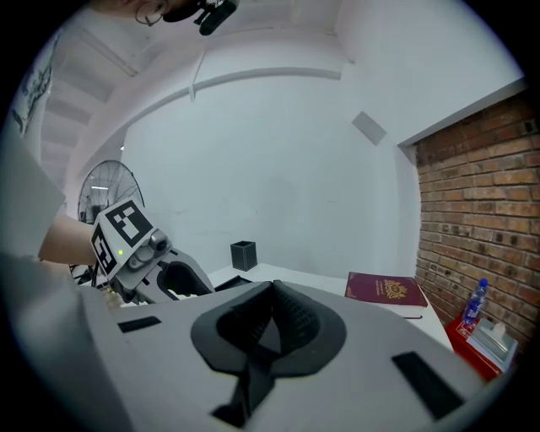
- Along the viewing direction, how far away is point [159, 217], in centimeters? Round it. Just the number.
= 94
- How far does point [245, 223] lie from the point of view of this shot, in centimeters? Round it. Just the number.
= 89
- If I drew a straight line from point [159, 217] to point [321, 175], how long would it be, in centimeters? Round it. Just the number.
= 140
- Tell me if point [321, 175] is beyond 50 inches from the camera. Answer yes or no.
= no
